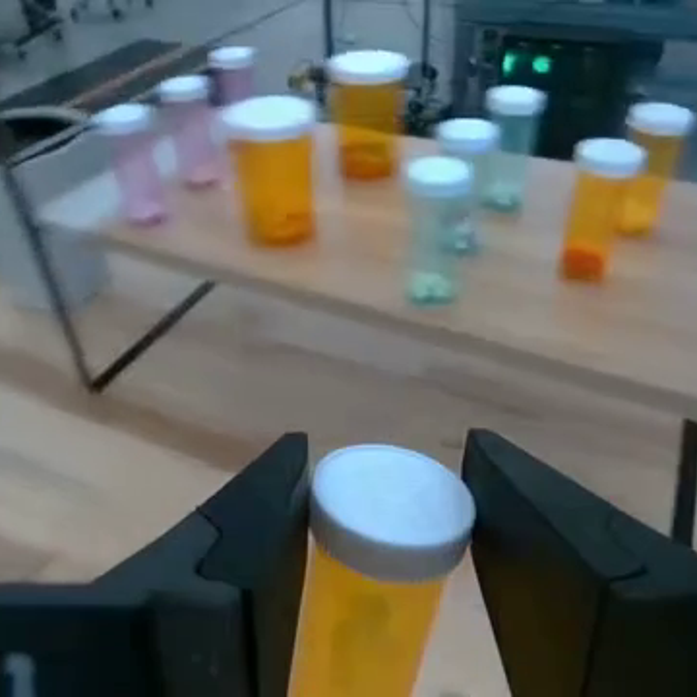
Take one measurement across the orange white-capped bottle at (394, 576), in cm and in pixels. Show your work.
True span ≈ 2.1 cm
Edge pixels: (309, 567), (444, 582)
Span in pixels = √((444 − 309)² + (582 − 567)²) = 136 px
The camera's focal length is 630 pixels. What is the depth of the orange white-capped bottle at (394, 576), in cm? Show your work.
Distance = focal length × true span / span in pixels = 630 × 2.1 / 136 = 9.7 cm
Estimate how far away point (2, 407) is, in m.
0.464
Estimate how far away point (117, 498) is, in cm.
39.8
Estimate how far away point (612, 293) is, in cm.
31.0
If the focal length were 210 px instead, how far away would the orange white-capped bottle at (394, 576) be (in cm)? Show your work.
Distance = focal length × true span / span in pixels = 210 × 2.1 / 136 = 3.2 cm
